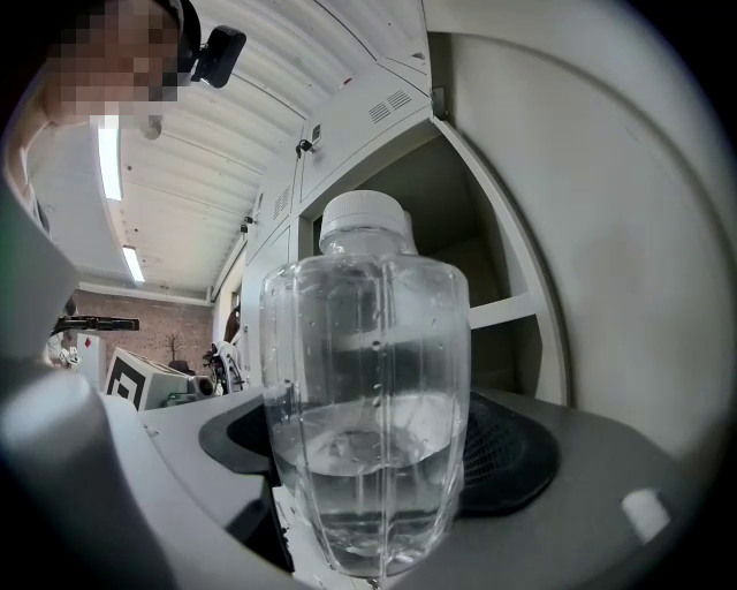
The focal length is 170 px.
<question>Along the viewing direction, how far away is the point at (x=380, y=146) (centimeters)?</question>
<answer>About 18.1 cm from the camera.</answer>
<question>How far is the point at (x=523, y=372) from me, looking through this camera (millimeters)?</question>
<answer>Roughly 250 mm.</answer>
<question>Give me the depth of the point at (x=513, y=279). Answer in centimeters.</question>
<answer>It's about 20.6 cm away.</answer>
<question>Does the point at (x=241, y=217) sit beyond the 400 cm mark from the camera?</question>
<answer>No.</answer>
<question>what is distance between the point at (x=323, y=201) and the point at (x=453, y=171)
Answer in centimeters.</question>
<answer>Looks like 22.4 cm.</answer>
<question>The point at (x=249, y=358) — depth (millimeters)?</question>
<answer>342 mm from the camera.</answer>
